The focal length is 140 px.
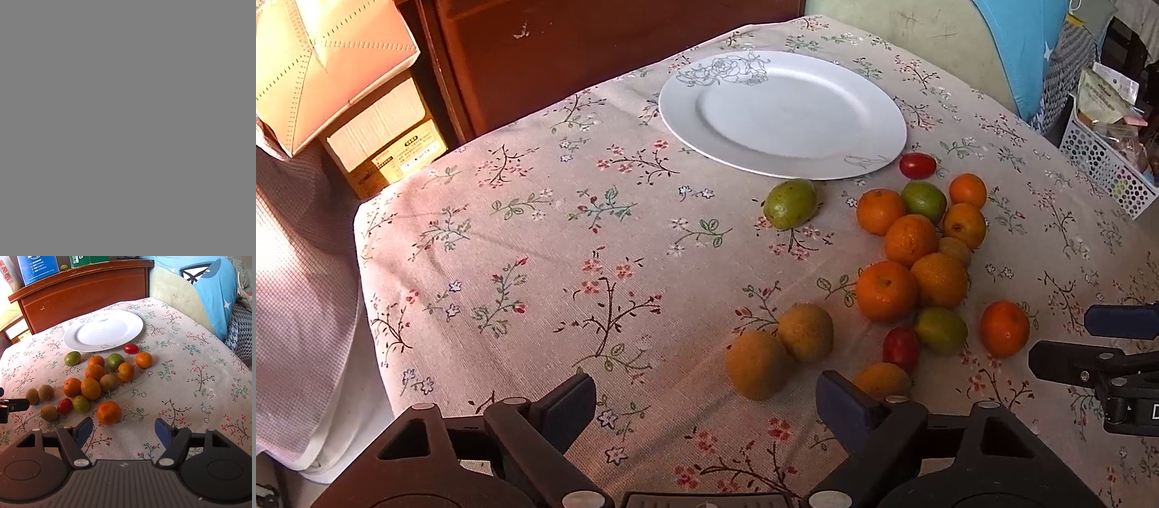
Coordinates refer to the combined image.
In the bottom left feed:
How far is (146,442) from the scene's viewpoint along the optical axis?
0.175 metres

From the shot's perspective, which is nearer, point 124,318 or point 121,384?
point 121,384

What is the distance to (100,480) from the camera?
4.5 cm

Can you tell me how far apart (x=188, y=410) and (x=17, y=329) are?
666 mm

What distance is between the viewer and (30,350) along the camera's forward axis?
1.118 feet

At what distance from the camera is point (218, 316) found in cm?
27.1

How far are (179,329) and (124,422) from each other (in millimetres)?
267

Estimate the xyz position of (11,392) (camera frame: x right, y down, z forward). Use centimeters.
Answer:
(-25.3, 2.1, 24.3)

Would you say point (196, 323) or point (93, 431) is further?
point (196, 323)

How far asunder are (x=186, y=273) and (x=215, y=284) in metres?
0.097

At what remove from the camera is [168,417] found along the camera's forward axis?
0.196m

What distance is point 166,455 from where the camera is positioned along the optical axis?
61 millimetres

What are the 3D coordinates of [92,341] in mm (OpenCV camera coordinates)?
(-78, -94, 320)

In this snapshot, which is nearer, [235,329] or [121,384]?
[121,384]

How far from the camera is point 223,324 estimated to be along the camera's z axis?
278mm

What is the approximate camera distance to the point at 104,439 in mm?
179

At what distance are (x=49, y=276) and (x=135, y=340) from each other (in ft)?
1.354
